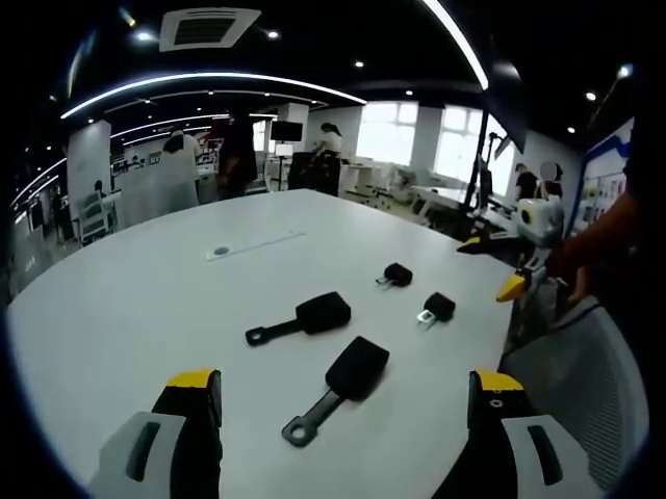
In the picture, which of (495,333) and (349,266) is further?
(349,266)

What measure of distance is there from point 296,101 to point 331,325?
6.436 metres

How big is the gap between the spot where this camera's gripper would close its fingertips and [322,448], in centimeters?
13.7

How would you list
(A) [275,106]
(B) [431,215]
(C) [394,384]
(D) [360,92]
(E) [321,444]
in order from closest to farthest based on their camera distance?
(E) [321,444], (C) [394,384], (B) [431,215], (D) [360,92], (A) [275,106]

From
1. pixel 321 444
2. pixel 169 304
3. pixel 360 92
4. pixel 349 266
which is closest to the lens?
pixel 321 444

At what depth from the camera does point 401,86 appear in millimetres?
3317

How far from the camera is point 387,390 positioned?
236mm

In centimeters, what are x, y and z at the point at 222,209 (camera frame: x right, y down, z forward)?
(-50.6, -23.7, 79.6)

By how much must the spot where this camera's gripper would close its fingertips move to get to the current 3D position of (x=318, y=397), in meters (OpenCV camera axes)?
(-0.032, 0.092, 0.105)

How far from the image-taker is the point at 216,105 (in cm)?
389.9

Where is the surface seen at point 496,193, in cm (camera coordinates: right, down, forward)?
(269.9, -128.7, 307.4)

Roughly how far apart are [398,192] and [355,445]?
4.524 m

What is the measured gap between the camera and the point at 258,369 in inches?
9.53

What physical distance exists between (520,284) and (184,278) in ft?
1.946

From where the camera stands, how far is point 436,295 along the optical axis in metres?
0.379

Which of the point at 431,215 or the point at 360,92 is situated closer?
the point at 431,215

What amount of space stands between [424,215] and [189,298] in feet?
7.621

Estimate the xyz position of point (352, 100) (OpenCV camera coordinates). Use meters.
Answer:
(0.202, -4.119, 4.336)

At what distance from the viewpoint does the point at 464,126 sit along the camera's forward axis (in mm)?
3166

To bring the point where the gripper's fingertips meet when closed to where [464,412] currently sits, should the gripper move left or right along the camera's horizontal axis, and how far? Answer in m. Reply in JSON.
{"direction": "right", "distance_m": 0.147}

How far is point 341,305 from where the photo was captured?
1.070 ft

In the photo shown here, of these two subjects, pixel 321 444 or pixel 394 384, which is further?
pixel 394 384

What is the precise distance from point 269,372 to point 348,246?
39.3cm

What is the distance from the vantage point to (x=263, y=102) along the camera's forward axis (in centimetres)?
450.2

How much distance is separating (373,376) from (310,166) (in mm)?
2935

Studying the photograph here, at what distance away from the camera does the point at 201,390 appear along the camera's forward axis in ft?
0.228

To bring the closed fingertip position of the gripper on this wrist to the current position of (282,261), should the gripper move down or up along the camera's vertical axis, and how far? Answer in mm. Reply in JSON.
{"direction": "up", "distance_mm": 70}
